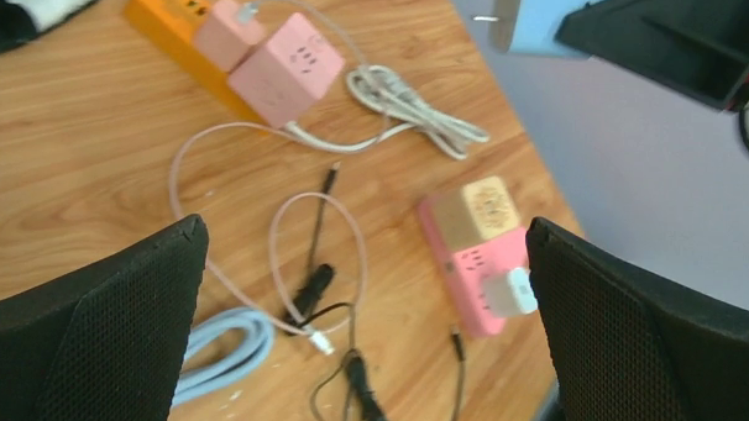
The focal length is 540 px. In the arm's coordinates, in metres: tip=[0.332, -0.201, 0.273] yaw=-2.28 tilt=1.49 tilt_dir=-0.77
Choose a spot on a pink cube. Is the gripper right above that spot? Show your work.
Pink cube: pixel (286, 74)
Where the gripper would land: (108, 374)
Gap right in the image ~ 0.048 m
Gap up in the image ~ 0.211 m
Image right, in the arm's axes = (cos(yaw), sin(yaw)) = (cos(-2.28), sin(-2.28)) = (-0.651, -0.759)
Image up, in the arm's axes = (-sin(yaw), cos(yaw)) = (0.759, -0.651)
Move = gap right * image right + gap up * image up = 0.048 * (-0.651, -0.759) + 0.211 * (0.759, -0.651) = (0.129, -0.174) m
Goal = tip + move = (0.332, -0.201) + (0.129, -0.174) = (0.461, -0.375) m
Distance to move = sqrt(0.129**2 + (-0.174)**2) = 0.217 m
Lined up (within 0.02 m)? 0.217 >= 0.02, so no
